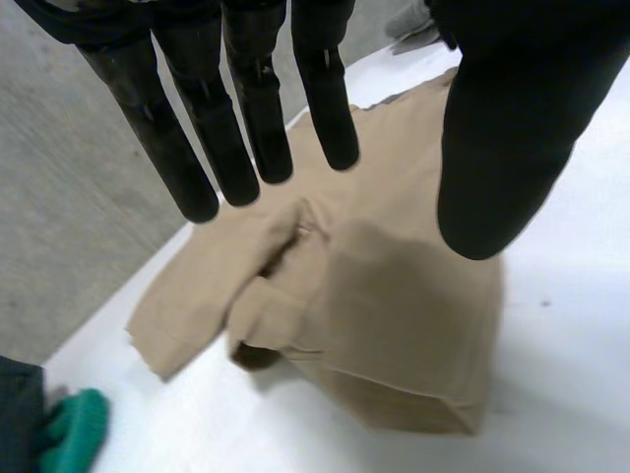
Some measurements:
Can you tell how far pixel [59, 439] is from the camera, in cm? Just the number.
33.7
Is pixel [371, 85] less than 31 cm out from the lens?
nope
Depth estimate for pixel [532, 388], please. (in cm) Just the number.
16.1
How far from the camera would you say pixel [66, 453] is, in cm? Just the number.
29.9
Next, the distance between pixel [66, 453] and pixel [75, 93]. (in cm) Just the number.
57.2
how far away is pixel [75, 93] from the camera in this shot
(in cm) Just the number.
63.9
